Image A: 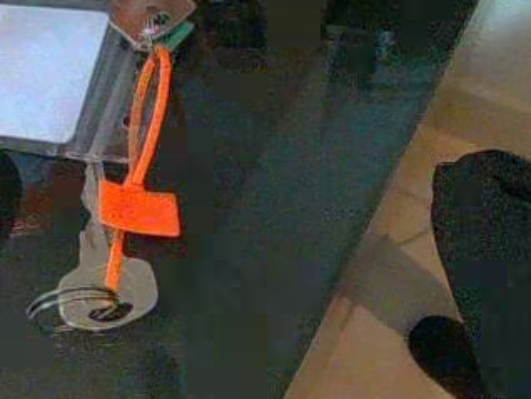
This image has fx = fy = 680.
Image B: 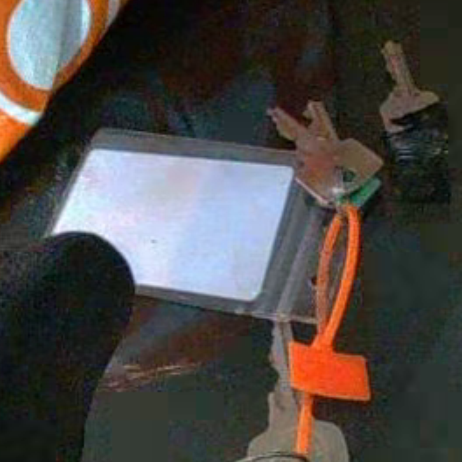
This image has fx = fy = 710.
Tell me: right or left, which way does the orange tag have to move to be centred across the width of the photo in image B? left
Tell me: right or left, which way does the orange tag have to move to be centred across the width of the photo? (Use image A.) right
